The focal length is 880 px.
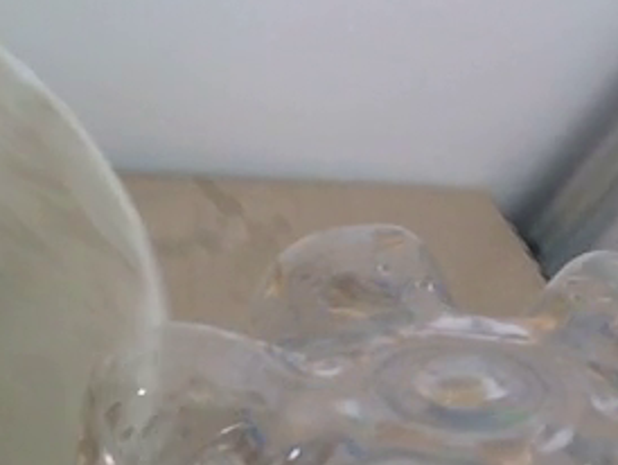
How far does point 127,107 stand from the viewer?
0.692 metres

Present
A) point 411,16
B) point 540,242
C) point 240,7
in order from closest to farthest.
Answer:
point 240,7 → point 411,16 → point 540,242

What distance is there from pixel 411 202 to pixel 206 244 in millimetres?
251

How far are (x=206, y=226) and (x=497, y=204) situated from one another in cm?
38.9

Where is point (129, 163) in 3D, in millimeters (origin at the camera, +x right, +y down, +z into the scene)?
(-142, -55, 739)

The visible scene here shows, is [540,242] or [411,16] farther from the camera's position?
[540,242]

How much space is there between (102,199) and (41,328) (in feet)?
0.171

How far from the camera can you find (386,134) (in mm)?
827

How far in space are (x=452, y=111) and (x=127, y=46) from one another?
0.322m

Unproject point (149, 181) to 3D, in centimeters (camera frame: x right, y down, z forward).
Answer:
(-12.5, -4.0, 73.6)

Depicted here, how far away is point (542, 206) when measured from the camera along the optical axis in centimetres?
97.0

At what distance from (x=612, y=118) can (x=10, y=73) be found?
735mm

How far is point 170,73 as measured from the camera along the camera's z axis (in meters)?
0.681

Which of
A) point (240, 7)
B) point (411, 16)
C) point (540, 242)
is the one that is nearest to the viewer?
point (240, 7)

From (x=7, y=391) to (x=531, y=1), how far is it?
59.7cm

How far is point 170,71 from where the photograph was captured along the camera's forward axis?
0.679 metres

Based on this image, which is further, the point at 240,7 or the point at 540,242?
the point at 540,242

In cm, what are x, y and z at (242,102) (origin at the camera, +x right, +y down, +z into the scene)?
(-5.2, -10.4, 73.2)

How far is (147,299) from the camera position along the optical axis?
0.241 metres

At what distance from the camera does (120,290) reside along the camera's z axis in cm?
25.1

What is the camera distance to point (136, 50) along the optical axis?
65.6 cm

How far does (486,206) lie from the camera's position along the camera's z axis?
0.935 m
